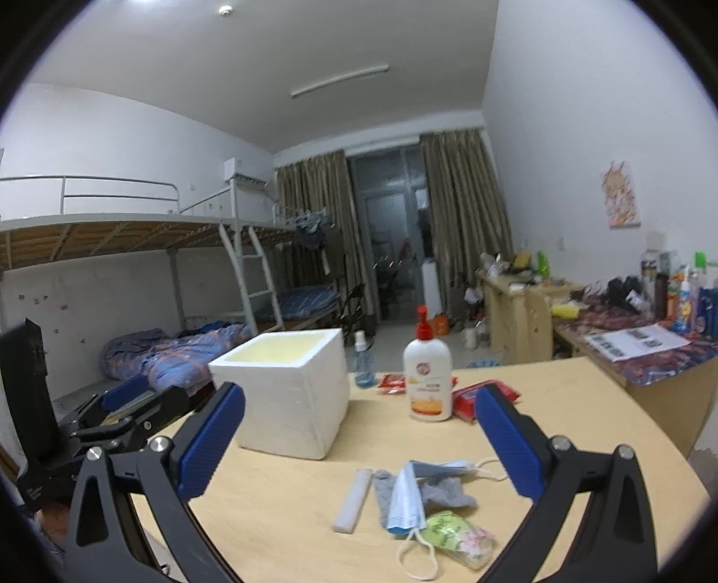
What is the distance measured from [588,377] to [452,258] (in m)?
3.205

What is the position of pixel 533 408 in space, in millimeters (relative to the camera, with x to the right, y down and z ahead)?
(301, 179, 384)

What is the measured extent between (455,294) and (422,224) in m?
1.186

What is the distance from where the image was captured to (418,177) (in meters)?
3.570

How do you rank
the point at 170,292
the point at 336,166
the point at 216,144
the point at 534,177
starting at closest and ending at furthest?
the point at 534,177
the point at 170,292
the point at 216,144
the point at 336,166

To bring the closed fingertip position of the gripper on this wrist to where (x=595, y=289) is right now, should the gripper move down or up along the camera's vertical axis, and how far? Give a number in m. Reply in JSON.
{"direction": "up", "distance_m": 0.129}

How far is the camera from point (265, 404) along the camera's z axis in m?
0.354

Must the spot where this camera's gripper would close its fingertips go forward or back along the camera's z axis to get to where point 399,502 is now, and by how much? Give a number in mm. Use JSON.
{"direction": "forward", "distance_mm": 100}

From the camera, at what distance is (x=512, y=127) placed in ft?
6.609

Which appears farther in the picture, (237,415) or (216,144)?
(216,144)

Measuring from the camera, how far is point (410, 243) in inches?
148.87

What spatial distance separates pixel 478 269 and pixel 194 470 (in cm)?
362.2

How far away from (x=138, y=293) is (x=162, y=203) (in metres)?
0.944

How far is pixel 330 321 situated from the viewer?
147.53 inches

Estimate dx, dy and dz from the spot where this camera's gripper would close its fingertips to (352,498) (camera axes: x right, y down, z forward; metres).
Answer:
(-0.009, 0.190, 0.136)

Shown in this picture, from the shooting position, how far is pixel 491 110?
2.466 m

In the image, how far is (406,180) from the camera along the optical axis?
3.631m

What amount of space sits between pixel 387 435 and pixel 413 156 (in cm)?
398.4

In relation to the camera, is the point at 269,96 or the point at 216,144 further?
the point at 216,144

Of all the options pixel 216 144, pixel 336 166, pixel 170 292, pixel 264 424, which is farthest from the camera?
pixel 336 166

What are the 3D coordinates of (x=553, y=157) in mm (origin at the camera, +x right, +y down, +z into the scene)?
(1398, -1071, 1402)

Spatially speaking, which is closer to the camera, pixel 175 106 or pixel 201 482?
pixel 201 482

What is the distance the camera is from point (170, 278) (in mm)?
2243

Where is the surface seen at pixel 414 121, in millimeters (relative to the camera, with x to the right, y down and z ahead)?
(794, -2659, 3276)

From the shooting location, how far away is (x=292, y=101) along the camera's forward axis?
2.586 meters

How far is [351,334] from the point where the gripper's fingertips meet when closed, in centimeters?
340.7

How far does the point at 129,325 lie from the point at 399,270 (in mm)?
3403
